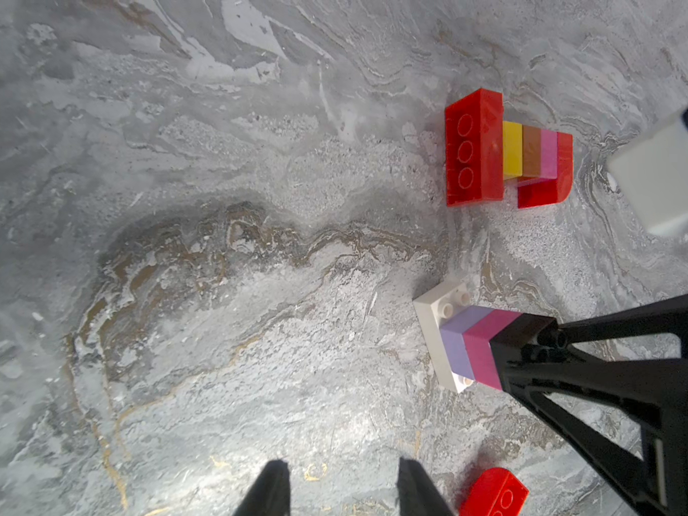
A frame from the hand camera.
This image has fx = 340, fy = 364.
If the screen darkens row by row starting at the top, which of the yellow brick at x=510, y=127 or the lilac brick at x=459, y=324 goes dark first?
The yellow brick
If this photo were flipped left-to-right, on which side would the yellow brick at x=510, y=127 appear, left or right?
Left
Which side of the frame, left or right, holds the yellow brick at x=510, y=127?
Right
